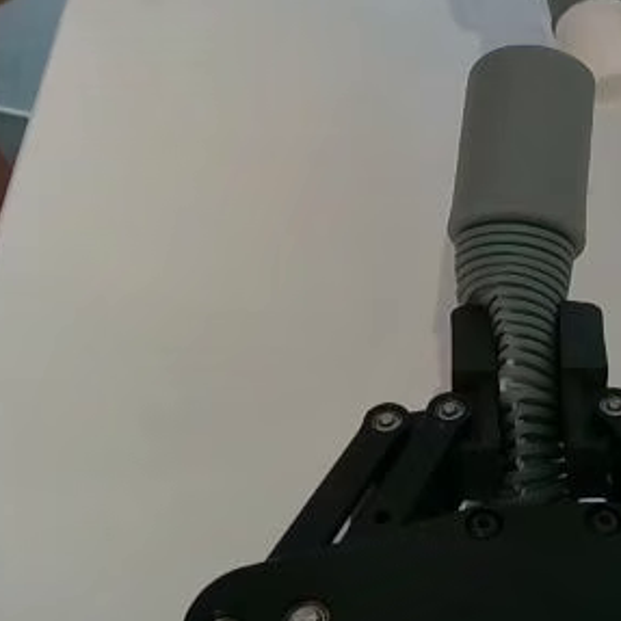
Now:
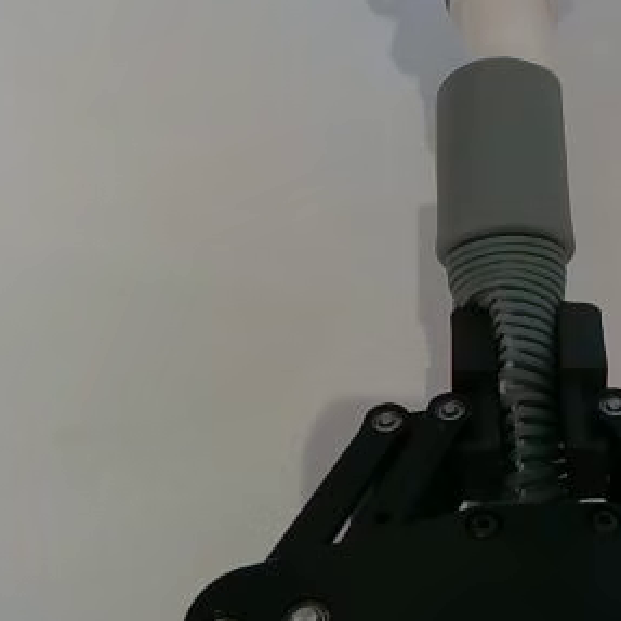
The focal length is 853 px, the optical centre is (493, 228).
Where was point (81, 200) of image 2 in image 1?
[154, 222]
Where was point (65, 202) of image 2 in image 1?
[141, 223]
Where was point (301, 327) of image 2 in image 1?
[346, 337]
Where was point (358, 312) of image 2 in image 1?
[396, 325]
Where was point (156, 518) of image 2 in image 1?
[220, 494]
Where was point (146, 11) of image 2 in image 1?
[209, 57]
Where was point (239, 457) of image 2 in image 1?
[290, 446]
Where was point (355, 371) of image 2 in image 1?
[393, 376]
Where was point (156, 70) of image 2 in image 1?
[218, 109]
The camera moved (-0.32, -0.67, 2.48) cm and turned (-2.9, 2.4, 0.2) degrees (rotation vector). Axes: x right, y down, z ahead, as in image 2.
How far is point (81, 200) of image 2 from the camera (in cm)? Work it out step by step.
In image 1: (154, 222)
Lens distortion: small
Without the rotation = (154, 222) rotated by (2.9, -2.4, -0.2) degrees = (111, 180)
Shift in x = 111 - 81 = 30 px
Pixels from centre = 111 - 493 = -382 px
Depth = (focal length * move right - pixels from centre * move ahead) / shift = (853 * (-0.32) - (-382) * 2.48) / 30 = (-272.96 - (-947.36)) / 30 = 674.4 / 30 = 22.5 cm
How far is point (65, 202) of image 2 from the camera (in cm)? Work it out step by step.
In image 1: (141, 223)
Lens distortion: small
Without the rotation = (141, 223) rotated by (2.9, -2.4, -0.2) degrees = (98, 181)
Shift in x = 98 - 65 = 33 px
Pixels from centre = 98 - 493 = -395 px
Depth = (focal length * move right - pixels from centre * move ahead) / shift = (853 * (-0.32) - (-395) * 2.48) / 33 = (-272.96 - (-979.6)) / 33 = 706.64 / 33 = 21.4 cm
